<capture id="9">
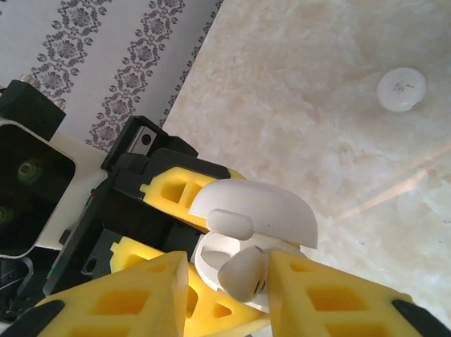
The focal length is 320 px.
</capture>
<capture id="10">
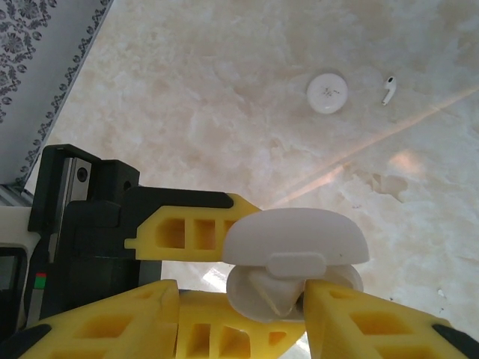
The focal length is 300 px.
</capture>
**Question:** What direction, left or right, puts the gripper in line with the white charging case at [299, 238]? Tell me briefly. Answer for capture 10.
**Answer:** From what I can see, right.

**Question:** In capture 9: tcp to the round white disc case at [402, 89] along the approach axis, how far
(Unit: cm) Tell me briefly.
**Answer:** Estimated 26.0 cm.

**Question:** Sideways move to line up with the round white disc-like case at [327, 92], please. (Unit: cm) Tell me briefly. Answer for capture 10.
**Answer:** Approximately 10.7 cm right.

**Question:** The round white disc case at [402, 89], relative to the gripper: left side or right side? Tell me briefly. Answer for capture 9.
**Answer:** Right, no doubt.

